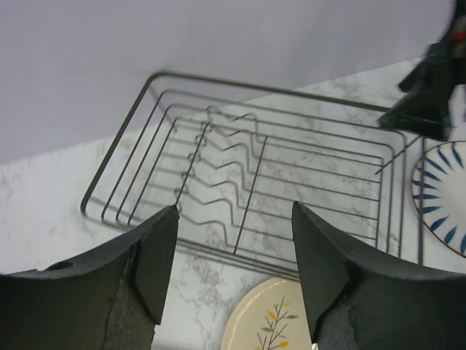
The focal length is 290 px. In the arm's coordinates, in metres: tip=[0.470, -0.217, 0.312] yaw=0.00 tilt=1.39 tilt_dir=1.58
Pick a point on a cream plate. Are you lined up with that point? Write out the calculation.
Cream plate: at (267, 321)
Spot straight below the gripper: (250, 289)
Gap right in the image ≈ 0.022 m
Gap up in the image ≈ -0.041 m
Image right, in the arm's axes = (cos(yaw), sin(yaw)) = (cos(0.00), sin(0.00)) = (1.000, 0.000)
Image up, in the arm's axes = (-sin(yaw), cos(yaw)) = (0.000, 1.000)
Move = gap right × image right + gap up × image up = 0.022 × (1.000, 0.000) + (-0.041) × (0.000, 1.000) = (0.022, -0.041) m
Target = tip + move = (0.470, -0.217) + (0.022, -0.041) = (0.492, -0.258) m
Length of the move = √(0.022² + (-0.041)²) = 0.047 m
Lined up (within 0.02 m)? 0.047 ≥ 0.02, so no
